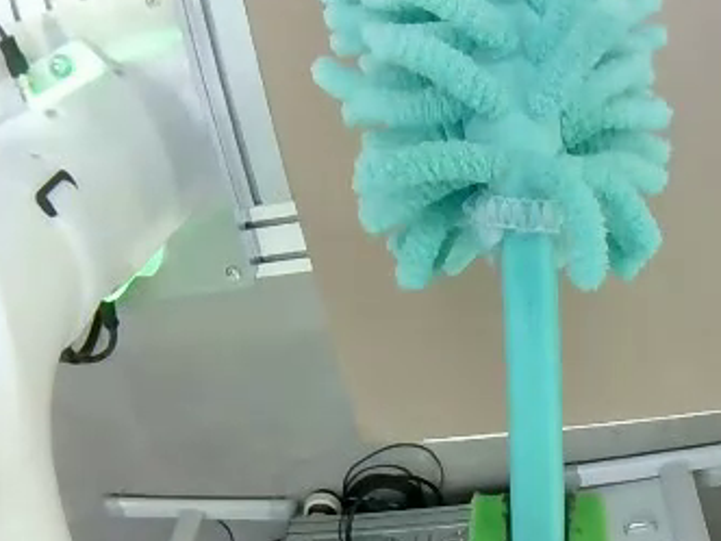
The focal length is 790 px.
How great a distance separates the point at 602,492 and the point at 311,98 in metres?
1.36

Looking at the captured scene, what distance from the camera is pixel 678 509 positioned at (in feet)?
4.62

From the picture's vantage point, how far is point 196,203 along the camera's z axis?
56.7cm

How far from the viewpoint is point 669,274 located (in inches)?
16.15

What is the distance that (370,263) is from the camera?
432mm

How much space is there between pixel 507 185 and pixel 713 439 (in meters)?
1.56

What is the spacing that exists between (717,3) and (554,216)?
0.929ft

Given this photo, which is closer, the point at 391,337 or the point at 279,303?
the point at 391,337

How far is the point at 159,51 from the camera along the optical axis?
52.2 centimetres

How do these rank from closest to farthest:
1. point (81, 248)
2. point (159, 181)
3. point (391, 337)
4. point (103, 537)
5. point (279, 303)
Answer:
1. point (81, 248)
2. point (391, 337)
3. point (159, 181)
4. point (279, 303)
5. point (103, 537)

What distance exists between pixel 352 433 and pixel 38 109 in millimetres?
1273

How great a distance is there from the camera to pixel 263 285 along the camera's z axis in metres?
1.50

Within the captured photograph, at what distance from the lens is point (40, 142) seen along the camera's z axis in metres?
0.44

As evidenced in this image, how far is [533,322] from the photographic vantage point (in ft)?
0.40

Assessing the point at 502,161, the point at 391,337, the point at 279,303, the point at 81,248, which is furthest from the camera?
the point at 279,303

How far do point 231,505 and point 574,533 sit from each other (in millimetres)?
1771

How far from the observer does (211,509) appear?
179.3cm

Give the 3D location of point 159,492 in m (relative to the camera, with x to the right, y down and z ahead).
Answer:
(-0.502, 0.528, 1.817)

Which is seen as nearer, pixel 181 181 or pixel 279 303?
pixel 181 181

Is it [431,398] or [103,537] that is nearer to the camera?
[431,398]

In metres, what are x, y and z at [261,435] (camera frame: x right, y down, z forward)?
(-0.222, 0.356, 1.677)

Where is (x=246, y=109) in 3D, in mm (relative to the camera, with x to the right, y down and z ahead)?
(-82, -112, 540)

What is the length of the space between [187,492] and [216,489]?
79 millimetres
